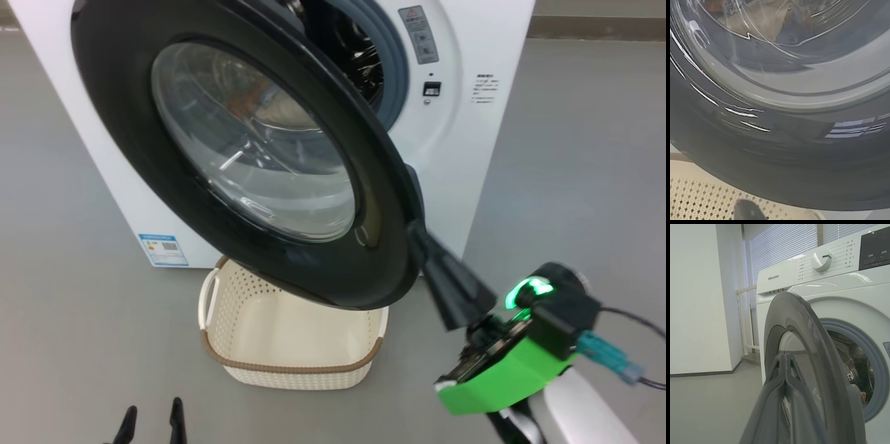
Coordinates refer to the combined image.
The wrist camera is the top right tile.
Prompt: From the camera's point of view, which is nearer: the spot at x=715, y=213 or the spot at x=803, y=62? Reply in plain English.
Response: Of the spot at x=715, y=213 and the spot at x=803, y=62, the camera is closer to the spot at x=803, y=62.

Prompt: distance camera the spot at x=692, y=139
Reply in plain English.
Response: The spot at x=692, y=139 has a depth from the camera of 0.399m.

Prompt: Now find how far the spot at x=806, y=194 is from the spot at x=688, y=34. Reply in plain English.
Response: The actual distance between the spot at x=688, y=34 and the spot at x=806, y=194 is close to 0.237m.

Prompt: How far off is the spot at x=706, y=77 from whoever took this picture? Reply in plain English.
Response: The distance between the lens and the spot at x=706, y=77 is 0.420m.

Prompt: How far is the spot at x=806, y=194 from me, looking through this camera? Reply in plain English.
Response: The spot at x=806, y=194 is at a depth of 0.384m.

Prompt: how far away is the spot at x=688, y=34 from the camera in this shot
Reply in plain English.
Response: By my estimate, the spot at x=688, y=34 is 0.420m from the camera.

